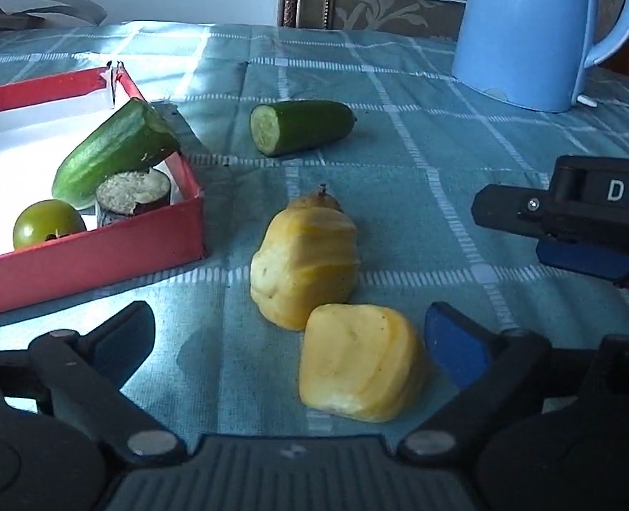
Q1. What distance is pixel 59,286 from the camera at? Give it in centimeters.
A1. 17.9 cm

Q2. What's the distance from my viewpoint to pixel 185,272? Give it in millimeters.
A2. 211 mm

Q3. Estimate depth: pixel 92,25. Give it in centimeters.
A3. 54.0 cm

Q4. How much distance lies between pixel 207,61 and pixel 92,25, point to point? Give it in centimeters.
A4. 24.4 cm

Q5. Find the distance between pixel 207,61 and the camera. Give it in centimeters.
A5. 44.4 cm

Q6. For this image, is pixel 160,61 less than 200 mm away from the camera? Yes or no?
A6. No

